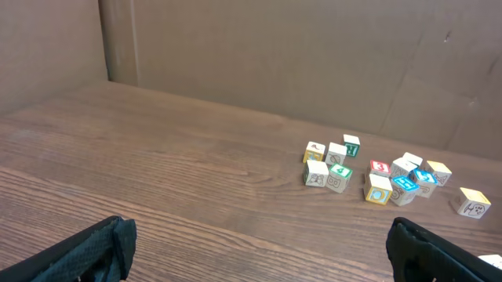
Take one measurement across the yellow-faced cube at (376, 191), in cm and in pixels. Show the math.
Physical size ≈ 4.1 cm
Edge pixels: (374, 202), (381, 176)
Size in pixels = √((381 − 374)² + (202 − 176)²) = 27 px
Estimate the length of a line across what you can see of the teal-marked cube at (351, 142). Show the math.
Physical size ≈ 3.9 cm
Edge pixels: (351, 135), (351, 156)
Size in pixels = 156 − 135 = 21 px
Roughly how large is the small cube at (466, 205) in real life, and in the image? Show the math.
Physical size ≈ 4.6 cm
Edge pixels: (459, 214), (480, 192)
Size in pixels = √((480 − 459)² + (214 − 192)²) = 30 px
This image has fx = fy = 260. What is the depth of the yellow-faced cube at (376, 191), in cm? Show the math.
Distance from the camera = focal length × physical size / size in pixels = 260 × 4.1 / 27 = 39.5 cm
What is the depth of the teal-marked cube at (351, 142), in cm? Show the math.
Distance from the camera = focal length × physical size / size in pixels = 260 × 3.9 / 21 = 48.3 cm
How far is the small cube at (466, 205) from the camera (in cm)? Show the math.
Distance from the camera = focal length × physical size / size in pixels = 260 × 4.6 / 30 = 39.9 cm
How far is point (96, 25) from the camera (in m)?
0.68
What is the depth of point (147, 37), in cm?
66.6
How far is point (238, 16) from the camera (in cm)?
57.5
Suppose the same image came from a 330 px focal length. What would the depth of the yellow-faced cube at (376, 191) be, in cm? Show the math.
Distance from the camera = focal length × physical size / size in pixels = 330 × 4.1 / 27 = 50.1 cm
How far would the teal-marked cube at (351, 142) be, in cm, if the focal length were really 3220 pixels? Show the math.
Distance from the camera = focal length × physical size / size in pixels = 3220 × 3.9 / 21 = 598.0 cm
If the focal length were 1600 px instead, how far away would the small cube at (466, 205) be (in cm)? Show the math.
Distance from the camera = focal length × physical size / size in pixels = 1600 × 4.6 / 30 = 245.3 cm
